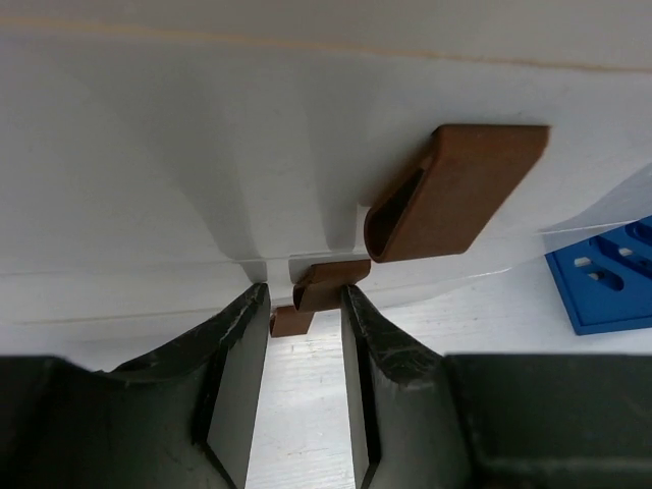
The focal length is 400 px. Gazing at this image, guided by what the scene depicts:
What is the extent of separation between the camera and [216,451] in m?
0.083

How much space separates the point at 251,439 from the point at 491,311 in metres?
0.230

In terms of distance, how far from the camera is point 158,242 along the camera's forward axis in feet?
0.315

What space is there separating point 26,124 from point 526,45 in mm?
67

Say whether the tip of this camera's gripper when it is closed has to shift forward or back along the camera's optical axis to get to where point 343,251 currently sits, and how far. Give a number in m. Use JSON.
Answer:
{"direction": "back", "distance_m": 0.030}

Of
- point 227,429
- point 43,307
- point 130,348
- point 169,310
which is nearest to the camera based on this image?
point 227,429

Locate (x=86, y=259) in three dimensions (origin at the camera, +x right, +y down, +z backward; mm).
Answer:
(-59, 3, -101)

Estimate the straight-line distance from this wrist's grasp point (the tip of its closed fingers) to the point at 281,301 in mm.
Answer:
32

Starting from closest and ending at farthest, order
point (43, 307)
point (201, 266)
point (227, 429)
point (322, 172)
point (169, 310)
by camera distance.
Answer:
point (322, 172), point (227, 429), point (201, 266), point (43, 307), point (169, 310)

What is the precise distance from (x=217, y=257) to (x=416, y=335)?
0.658ft

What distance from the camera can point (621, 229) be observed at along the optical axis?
0.265 metres

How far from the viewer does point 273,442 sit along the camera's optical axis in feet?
0.768

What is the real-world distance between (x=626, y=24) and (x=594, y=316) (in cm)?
30.5

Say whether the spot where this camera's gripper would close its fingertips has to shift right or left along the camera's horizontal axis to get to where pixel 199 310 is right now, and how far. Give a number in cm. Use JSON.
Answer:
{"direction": "left", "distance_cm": 4.7}

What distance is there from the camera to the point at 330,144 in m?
0.064

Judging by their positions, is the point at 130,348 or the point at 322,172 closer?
the point at 322,172

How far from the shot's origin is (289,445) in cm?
23.6

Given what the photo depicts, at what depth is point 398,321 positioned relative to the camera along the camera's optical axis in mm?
277

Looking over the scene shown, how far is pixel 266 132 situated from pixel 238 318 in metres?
0.060

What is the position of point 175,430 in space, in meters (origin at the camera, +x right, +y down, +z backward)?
(-0.022, 0.028, -0.062)

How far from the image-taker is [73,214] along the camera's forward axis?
77 millimetres

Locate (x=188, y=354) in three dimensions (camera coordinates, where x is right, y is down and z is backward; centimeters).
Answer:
(-2.7, 2.2, -8.2)

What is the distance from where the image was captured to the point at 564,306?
1.038 feet

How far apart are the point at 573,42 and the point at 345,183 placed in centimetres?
4.1

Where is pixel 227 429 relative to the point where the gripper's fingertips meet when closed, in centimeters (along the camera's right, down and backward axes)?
(-1.6, 2.6, 5.6)

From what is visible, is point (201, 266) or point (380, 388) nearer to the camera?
point (380, 388)

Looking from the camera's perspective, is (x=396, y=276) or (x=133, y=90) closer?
(x=133, y=90)
